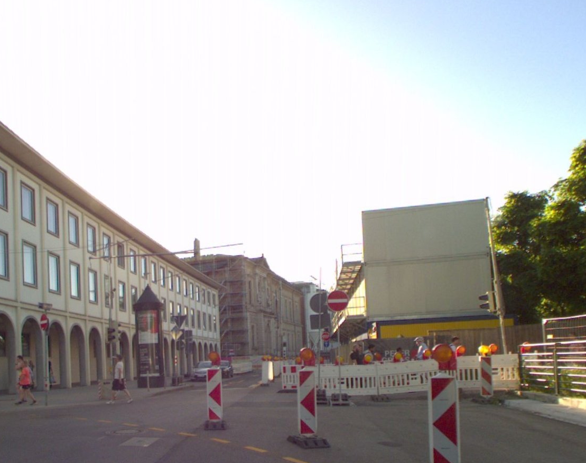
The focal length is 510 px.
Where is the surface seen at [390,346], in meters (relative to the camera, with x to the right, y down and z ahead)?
(3.70, 4.49, 20.88)

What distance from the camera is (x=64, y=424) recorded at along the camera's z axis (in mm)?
10067

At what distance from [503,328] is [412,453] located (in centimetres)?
1434

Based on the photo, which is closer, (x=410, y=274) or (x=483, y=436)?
(x=483, y=436)

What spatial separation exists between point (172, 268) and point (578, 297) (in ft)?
112

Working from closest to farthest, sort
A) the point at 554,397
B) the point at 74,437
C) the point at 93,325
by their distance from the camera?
the point at 74,437, the point at 554,397, the point at 93,325

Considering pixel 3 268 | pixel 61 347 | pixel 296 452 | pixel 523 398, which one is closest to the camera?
pixel 296 452

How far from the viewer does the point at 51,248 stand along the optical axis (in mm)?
26308

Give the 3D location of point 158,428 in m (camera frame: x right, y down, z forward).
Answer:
(-2.66, 3.82, 9.48)

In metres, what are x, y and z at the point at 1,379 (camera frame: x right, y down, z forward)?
(-15.91, 7.62, 24.72)

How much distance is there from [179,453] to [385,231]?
22908 mm

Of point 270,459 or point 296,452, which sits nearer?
point 270,459

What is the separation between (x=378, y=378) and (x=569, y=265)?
48.0 ft

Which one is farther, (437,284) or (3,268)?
(437,284)

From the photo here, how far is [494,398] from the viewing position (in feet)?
47.2

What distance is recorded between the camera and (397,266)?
93.2 ft

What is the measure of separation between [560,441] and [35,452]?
26.8ft

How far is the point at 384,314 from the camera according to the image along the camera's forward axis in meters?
27.9

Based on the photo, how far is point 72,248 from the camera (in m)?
28.9

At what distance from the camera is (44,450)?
7306mm

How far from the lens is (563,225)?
27387mm

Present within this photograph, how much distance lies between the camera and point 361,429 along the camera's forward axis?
939 cm

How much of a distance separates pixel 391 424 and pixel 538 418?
304 centimetres
